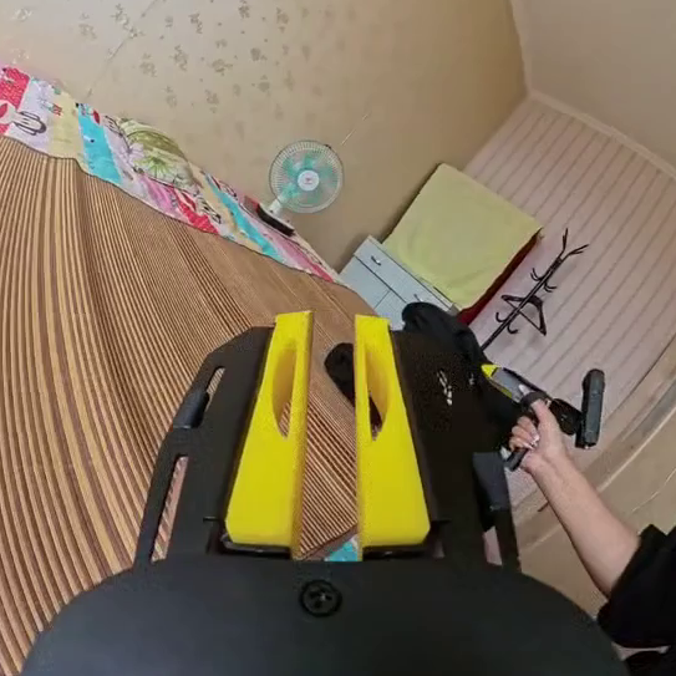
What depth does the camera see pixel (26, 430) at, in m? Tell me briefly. Around 0.21 m.
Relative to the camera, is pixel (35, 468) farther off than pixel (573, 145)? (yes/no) no
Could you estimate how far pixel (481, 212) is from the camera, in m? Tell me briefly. The camera is 2.53 m from pixel (481, 212).
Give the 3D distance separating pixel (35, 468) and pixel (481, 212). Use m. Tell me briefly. It's about 2.91 m.
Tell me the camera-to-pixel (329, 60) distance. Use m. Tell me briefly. 1.56 m.
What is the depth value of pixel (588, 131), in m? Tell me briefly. Its depth is about 2.44 m.
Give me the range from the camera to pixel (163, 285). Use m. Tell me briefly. 0.56 m or so.
